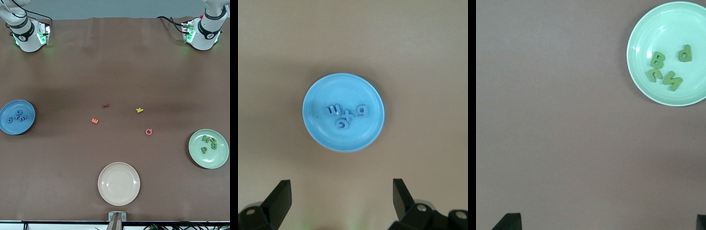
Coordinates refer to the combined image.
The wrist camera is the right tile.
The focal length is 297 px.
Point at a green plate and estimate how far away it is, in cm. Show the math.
Location: (702, 30)
Edge pixels: (678, 1), (678, 106)
Span in the image = 106 - 1 = 105 px
True span: about 20.0 cm
Distance = focal length * true span / span in the image = 297 * 20.0 / 105 = 56.6 cm
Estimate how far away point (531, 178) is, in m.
0.659
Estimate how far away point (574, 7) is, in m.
0.594
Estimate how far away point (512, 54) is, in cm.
61.7
